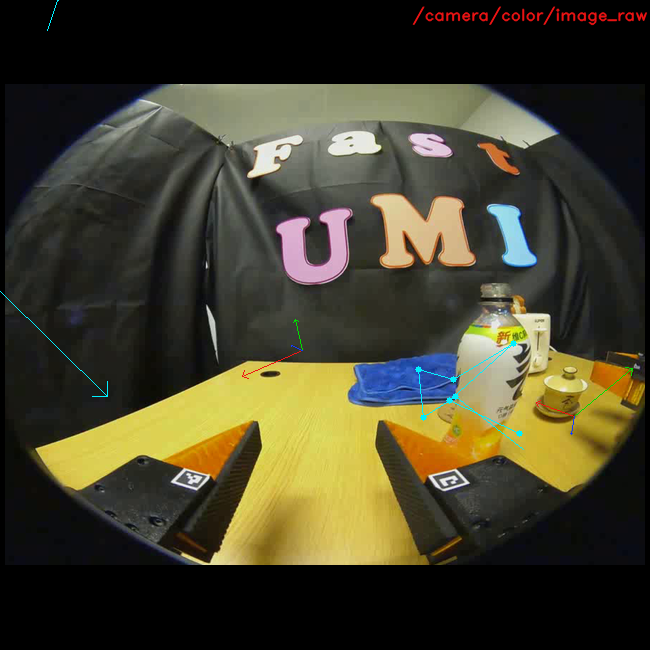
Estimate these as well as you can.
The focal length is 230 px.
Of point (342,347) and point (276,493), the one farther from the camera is point (342,347).
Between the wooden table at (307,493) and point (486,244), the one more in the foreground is the wooden table at (307,493).
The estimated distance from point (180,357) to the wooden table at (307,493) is 690mm.
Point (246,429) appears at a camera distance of 126mm.
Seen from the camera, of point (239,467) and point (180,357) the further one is point (180,357).
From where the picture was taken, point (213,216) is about 754mm away.
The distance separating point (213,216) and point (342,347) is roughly 781mm.
